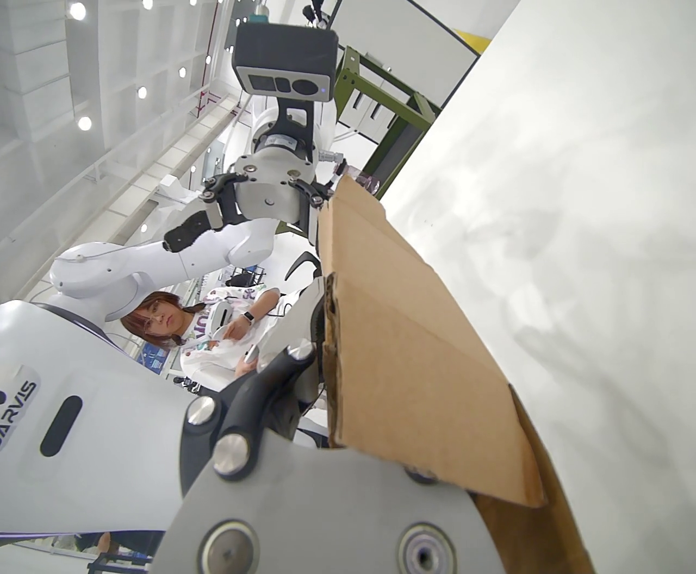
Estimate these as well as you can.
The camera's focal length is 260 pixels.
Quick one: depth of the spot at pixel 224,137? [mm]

approx. 5762 mm

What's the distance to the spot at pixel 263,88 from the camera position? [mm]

approx. 178 mm

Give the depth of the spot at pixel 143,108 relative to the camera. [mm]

approx. 4713 mm

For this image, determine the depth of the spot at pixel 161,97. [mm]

approx. 4995 mm

